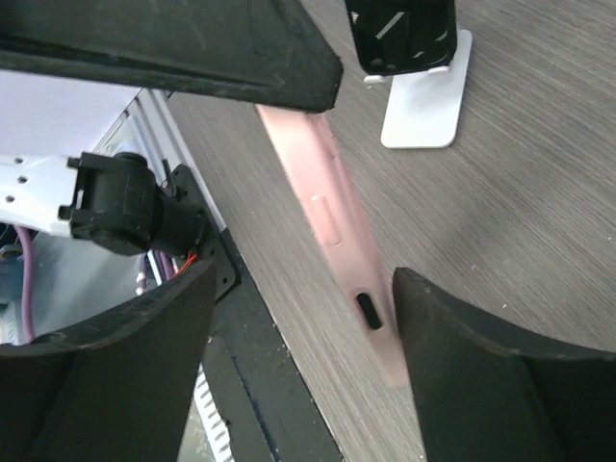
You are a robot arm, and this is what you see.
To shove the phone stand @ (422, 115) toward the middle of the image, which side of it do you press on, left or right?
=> right
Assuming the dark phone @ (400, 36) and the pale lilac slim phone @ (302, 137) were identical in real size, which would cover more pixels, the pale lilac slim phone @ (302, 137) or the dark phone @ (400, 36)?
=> the pale lilac slim phone
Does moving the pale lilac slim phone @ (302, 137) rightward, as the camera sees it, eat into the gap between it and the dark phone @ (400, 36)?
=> yes
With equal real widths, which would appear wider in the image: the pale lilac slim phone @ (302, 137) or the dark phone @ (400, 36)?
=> the pale lilac slim phone
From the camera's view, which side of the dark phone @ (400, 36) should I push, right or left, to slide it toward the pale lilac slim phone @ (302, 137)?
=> right
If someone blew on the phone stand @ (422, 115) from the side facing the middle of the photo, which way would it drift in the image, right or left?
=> right
